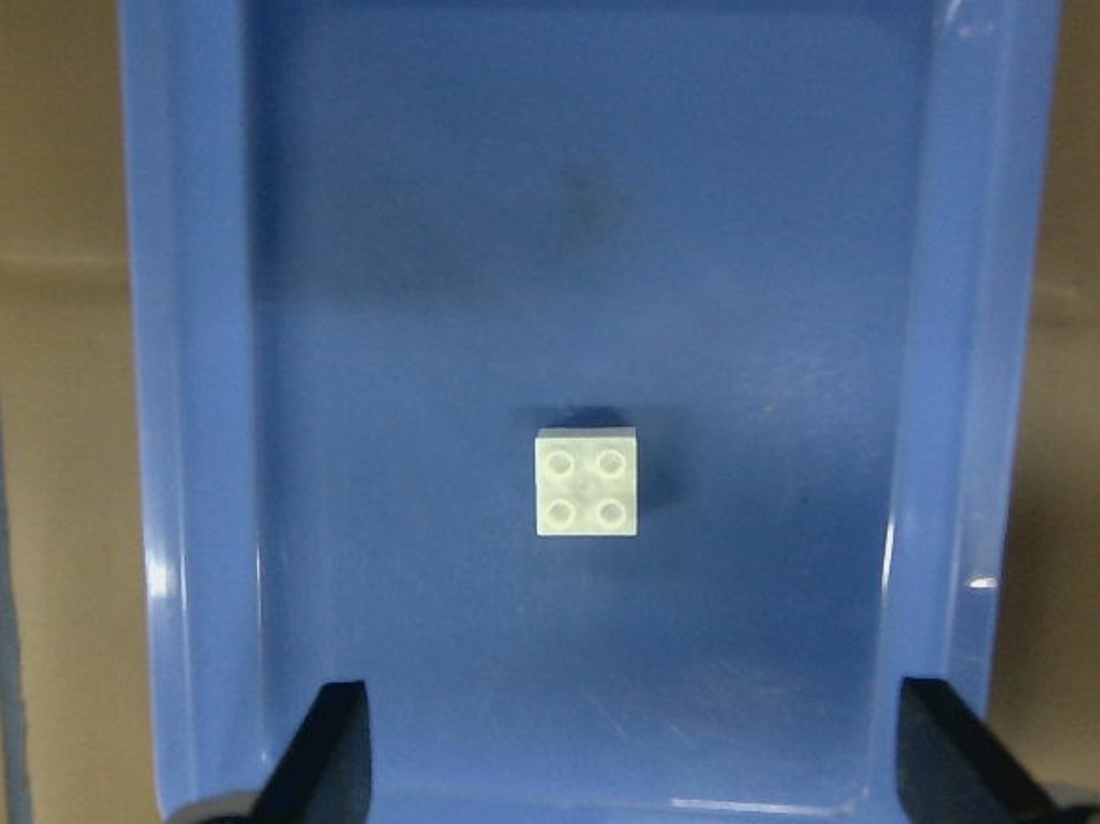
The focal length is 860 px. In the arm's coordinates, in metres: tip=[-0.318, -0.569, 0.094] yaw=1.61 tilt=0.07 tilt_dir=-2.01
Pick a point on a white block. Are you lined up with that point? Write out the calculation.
White block: at (584, 465)
Where the gripper would land: (633, 536)
Gap right in the image ≈ -0.015 m
Gap up in the image ≈ 0.023 m
Image right, in the arm's axes = (cos(yaw), sin(yaw)) = (cos(1.61), sin(1.61)) = (-0.039, 0.999)
Image up, in the arm's axes = (-sin(yaw), cos(yaw)) = (-0.999, -0.039)
Move = gap right · image right + gap up · image up = -0.015 · (-0.039, 0.999) + 0.023 · (-0.999, -0.039) = (-0.022, -0.016) m
Goal = tip + move = (-0.318, -0.569) + (-0.022, -0.016) = (-0.340, -0.585) m
Length of the move = √((-0.022)² + (-0.016)²) = 0.027 m
Lined up (within 0.02 m)? 0.027 ≥ 0.02, so no
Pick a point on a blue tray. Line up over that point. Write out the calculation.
Blue tray: at (476, 189)
Where the gripper would land: (633, 536)
Gap right in the image ≈ -0.049 m
Gap up in the image ≈ 0.110 m
Image right, in the arm's axes = (cos(yaw), sin(yaw)) = (cos(1.61), sin(1.61)) = (-0.039, 0.999)
Image up, in the arm's axes = (-sin(yaw), cos(yaw)) = (-0.999, -0.039)
Move = gap right · image right + gap up · image up = -0.049 · (-0.039, 0.999) + 0.110 · (-0.999, -0.039) = (-0.108, -0.053) m
Goal = tip + move = (-0.318, -0.569) + (-0.108, -0.053) = (-0.426, -0.622) m
Length of the move = √((-0.108)² + (-0.053)²) = 0.120 m
Lined up before the move (within 0.02 m)? 0.120 ≥ 0.02, so no
